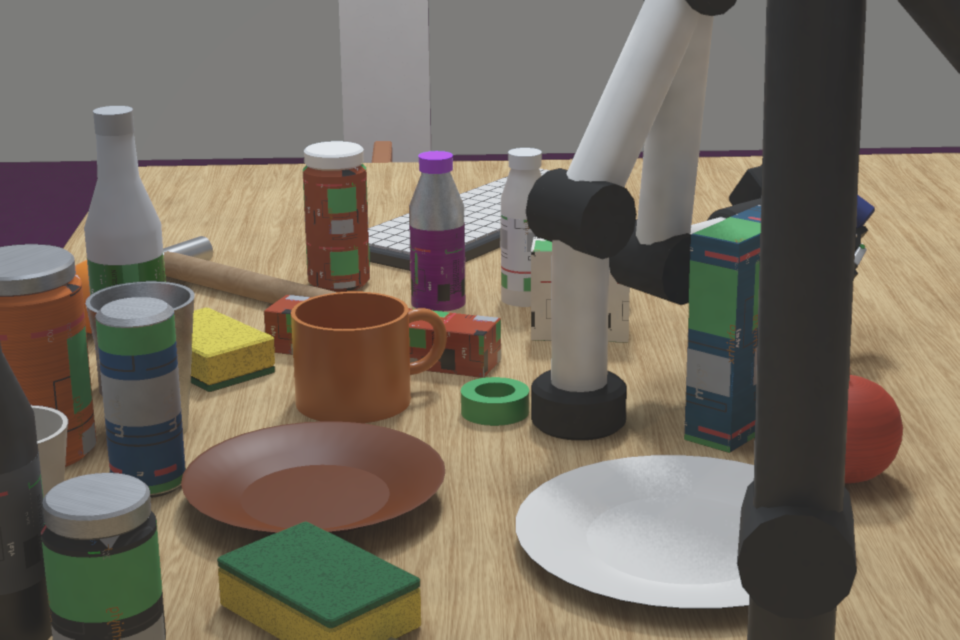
Operator: Would the point at (263, 550) be farther from the viewpoint than the sponge at (228, 351)?
A. Yes
B. No
Robot: B
Operator: Tell me the distance from the viewpoint to the mug at (357, 358).
A. 2.0 m
B. 1.3 m
Robot: B
Operator: Tell me by how much the bottle at (437, 237) is farther from the camera than the point at (612, 447). No need to be exact.
Robot: 0.2 m
Operator: How far does the camera sit from the jar at (102, 560)?
A. 0.6 m
B. 0.4 m
C. 1.4 m
D. 0.9 m
Robot: D
